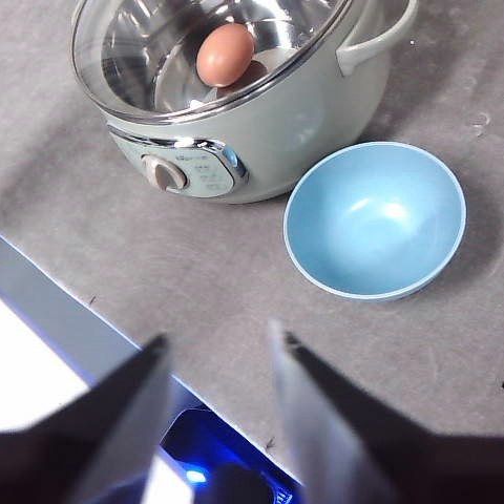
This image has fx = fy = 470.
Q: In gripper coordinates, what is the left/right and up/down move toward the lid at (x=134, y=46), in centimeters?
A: left 8.3 centimeters, up 8.9 centimeters
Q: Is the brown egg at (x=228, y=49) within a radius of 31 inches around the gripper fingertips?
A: yep
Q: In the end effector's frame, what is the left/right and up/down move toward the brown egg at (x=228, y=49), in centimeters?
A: right 0.3 centimeters, up 8.6 centimeters
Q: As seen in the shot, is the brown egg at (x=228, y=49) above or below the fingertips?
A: above
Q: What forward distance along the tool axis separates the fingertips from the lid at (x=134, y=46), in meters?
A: 0.363 meters
